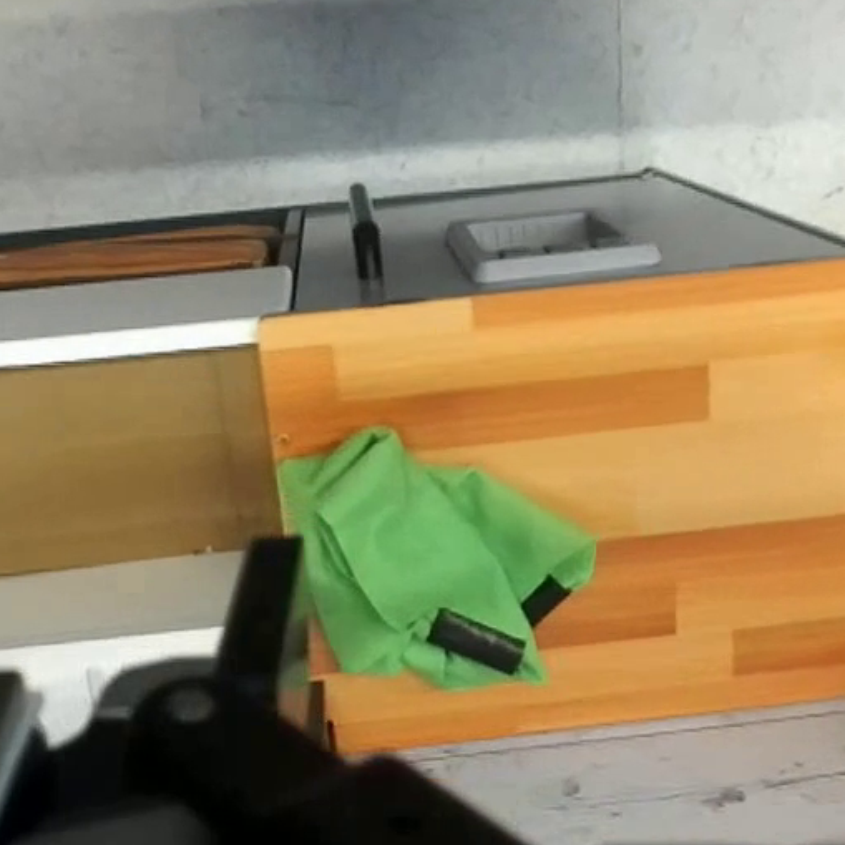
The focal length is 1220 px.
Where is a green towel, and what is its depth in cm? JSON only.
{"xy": [425, 540], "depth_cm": 58.6}
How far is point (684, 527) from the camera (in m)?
0.641
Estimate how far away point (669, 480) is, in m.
0.632
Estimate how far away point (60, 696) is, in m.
0.641
